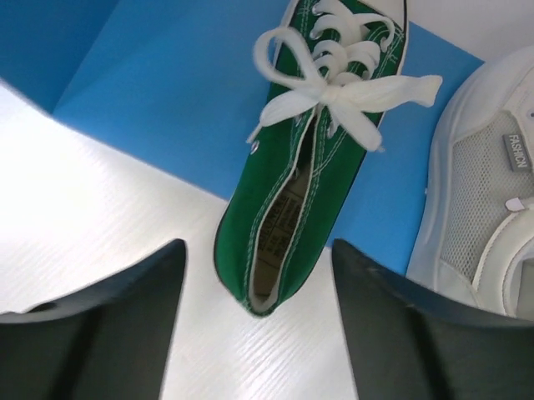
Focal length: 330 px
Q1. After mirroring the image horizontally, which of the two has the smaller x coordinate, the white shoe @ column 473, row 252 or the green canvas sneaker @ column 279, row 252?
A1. the white shoe

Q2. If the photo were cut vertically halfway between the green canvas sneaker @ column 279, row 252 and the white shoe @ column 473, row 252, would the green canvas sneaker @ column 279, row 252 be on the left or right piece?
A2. left

